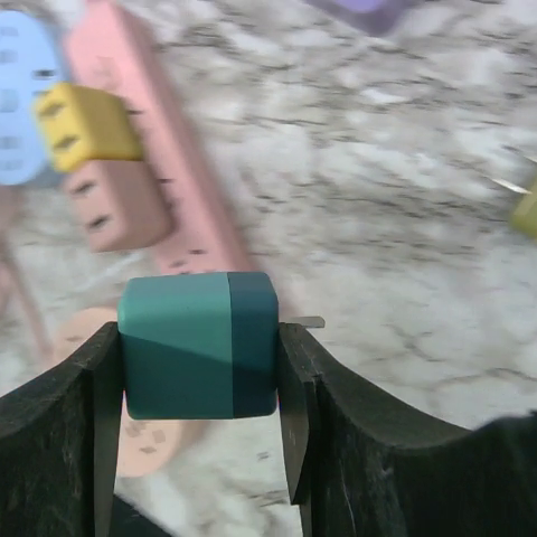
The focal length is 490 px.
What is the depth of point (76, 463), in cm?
8.7
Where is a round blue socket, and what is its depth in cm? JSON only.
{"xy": [11, 60], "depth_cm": 30.0}
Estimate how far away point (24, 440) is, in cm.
6.6
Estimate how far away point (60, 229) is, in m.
0.340
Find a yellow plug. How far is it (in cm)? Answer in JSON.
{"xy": [86, 129], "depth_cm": 22.7}
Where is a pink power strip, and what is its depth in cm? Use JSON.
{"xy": [110, 44], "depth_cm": 26.5}
